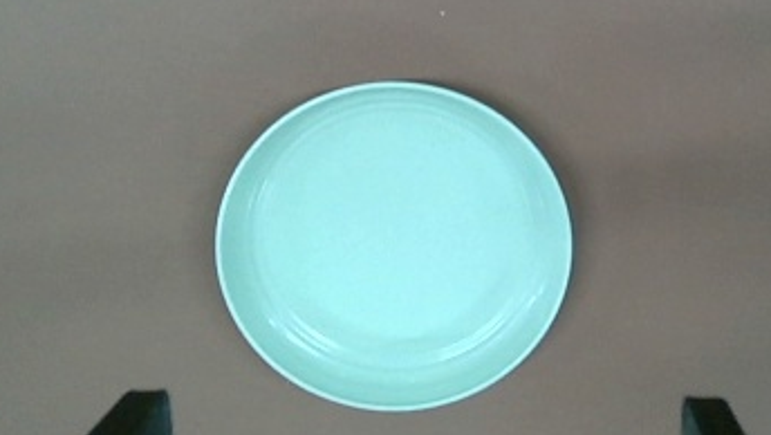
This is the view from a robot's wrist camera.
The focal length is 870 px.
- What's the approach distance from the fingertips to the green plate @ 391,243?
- Roughly 13.2 inches ahead of the tips.
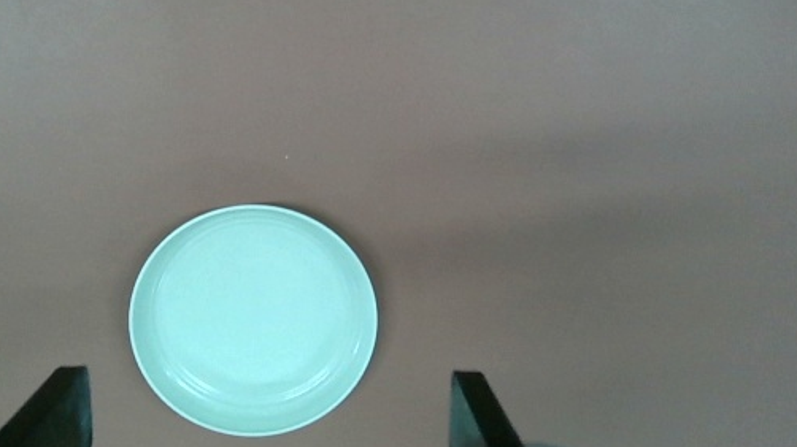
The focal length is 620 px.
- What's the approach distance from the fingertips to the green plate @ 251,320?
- Roughly 13.3 inches ahead of the tips.
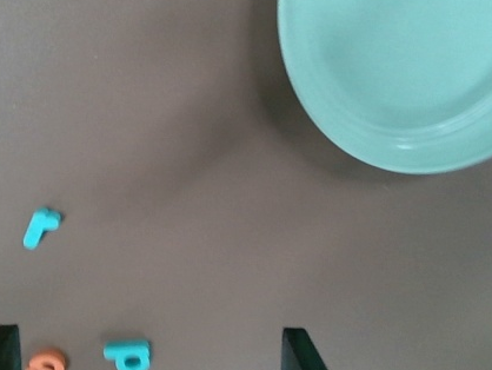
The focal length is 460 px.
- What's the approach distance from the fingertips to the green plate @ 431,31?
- Roughly 4.8 inches ahead of the tips.
